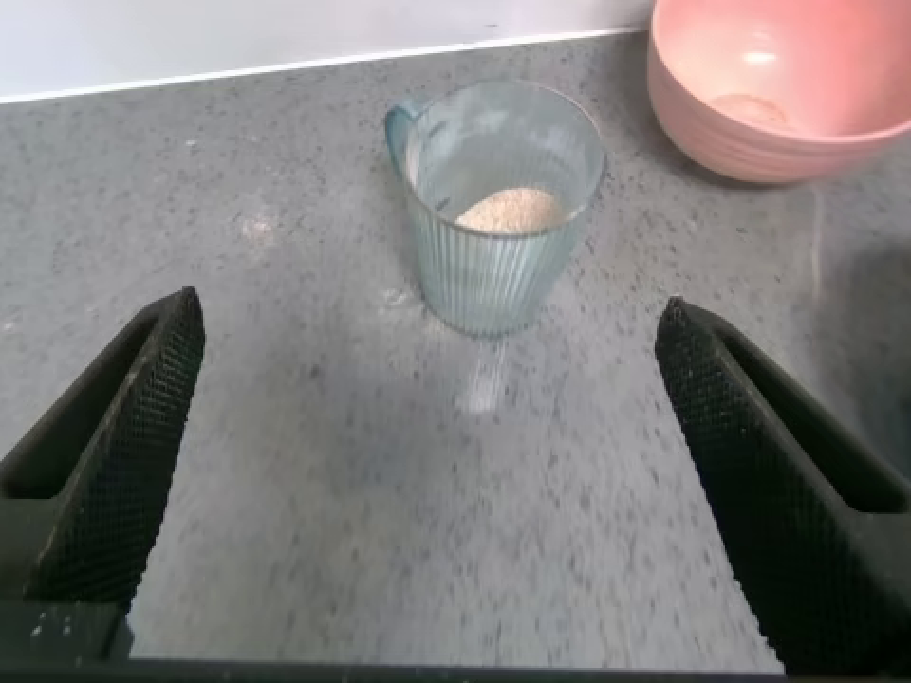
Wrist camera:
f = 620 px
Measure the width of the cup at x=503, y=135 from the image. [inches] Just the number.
3.2
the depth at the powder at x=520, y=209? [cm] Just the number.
30.5
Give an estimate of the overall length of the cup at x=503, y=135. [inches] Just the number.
4.5
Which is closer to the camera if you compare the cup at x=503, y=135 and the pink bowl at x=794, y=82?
cup
